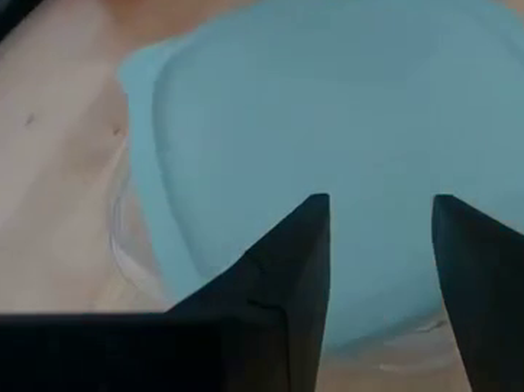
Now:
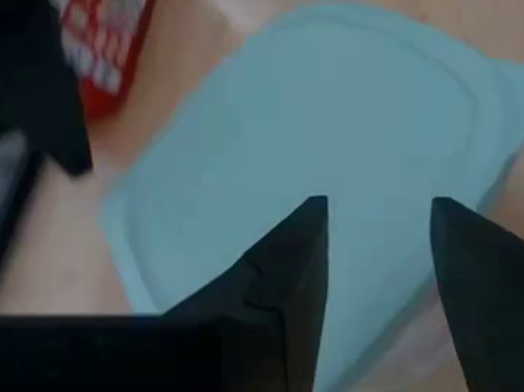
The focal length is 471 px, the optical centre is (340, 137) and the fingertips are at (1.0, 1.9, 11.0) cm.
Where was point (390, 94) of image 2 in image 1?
[476, 91]
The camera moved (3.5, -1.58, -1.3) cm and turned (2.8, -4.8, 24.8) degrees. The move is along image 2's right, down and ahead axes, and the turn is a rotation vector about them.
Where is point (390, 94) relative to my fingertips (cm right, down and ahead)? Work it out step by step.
In image 1: (476, 91)
Lens distortion: small
With the camera's turn undone = (476, 91) rotated by (-2.8, 4.8, -24.8) degrees = (490, 50)
Shift in x = 490 - 390 = 100 px
Pixels from centre = 490 - 340 = 150 px
Depth = (focal length * move right - pixels from centre * move ahead) / shift = (471 * 3.5 - 150 * (-1.3)) / 100 = (1648.5 - (-195)) / 100 = 1843.5 / 100 = 18.4 cm
Right of the camera = (x - centre x) * depth / focal length = (390 - 340) * 18.4 / 471 = 2.0 cm
Down from the camera = (y - centre y) * depth / focal length = (94 - 137) * 18.4 / 471 = -1.7 cm
From the fingertips = (right, down, depth) - fingertips = (2.0, -1.7, 18.4) - (1.0, 1.9, 11.0) = (1.0, -3.6, 7.4) cm
If I closed now, would that point be between the fingertips? no
